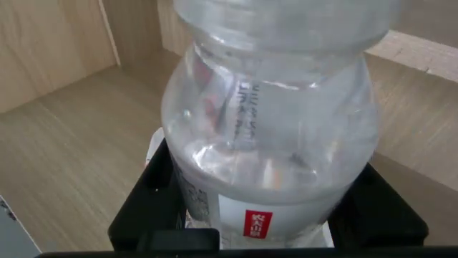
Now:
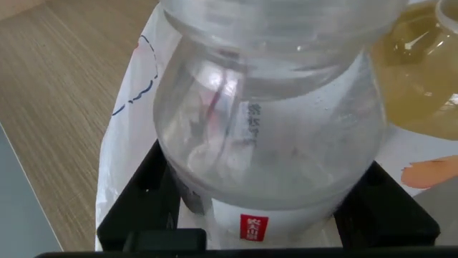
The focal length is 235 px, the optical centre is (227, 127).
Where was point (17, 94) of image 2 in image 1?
[22, 184]
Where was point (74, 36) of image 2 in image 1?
[67, 128]
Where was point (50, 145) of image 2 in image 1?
[59, 227]
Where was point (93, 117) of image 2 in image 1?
[93, 201]
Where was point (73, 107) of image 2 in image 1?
[75, 194]
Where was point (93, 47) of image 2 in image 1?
[85, 140]
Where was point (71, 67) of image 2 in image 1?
[69, 158]
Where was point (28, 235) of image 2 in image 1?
out of view
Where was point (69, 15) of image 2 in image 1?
[60, 108]
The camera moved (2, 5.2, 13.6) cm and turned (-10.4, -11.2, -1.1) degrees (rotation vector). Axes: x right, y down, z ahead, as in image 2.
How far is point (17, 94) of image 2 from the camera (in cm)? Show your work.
Match in image 1: (22, 184)
Lens distortion: small
Corrected for the turn = (22, 184) rotated by (10.4, 11.2, 1.1) degrees = (95, 133)
Disparity in x = 95 - 17 = 78 px
Pixels from centre = 95 - 227 = -132 px
Depth = (focal length * move right - pixels from centre * move ahead) / disparity = (235 * 2 - (-132) * 13.6) / 78 = (470 - (-1795.2)) / 78 = 2265.2 / 78 = 29.0 cm
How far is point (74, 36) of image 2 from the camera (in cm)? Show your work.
Match in image 1: (67, 128)
Lens distortion: small
Corrected for the turn = (67, 128) rotated by (10.4, 11.2, 1.1) degrees = (126, 84)
Disparity in x = 126 - 74 = 52 px
Pixels from centre = 126 - 227 = -101 px
Depth = (focal length * move right - pixels from centre * move ahead) / disparity = (235 * 2 - (-101) * 13.6) / 52 = (470 - (-1373.6)) / 52 = 1843.6 / 52 = 35.5 cm
